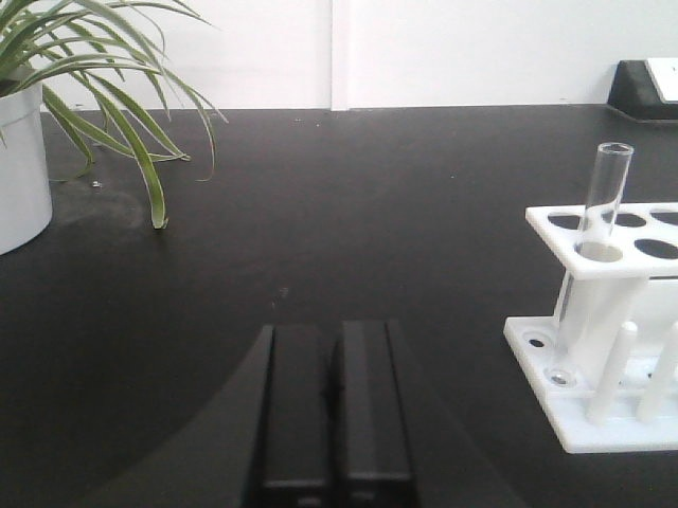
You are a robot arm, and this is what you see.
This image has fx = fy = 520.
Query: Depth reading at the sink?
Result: I can't find the sink in this picture.
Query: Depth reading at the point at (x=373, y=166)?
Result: roughly 0.626 m
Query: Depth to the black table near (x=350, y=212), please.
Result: roughly 0.524 m
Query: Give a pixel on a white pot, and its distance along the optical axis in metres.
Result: (x=19, y=170), 0.439 m
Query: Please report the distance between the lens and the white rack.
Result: roughly 0.271 m
